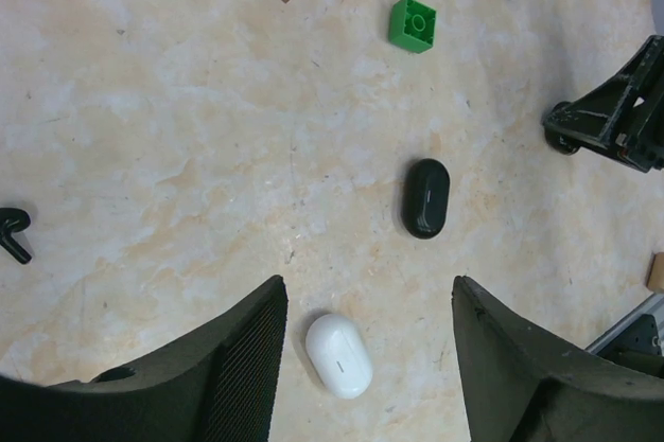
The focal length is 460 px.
### Closer to the TCP: the black earbud @ (7,221) or the green brick?
The black earbud.

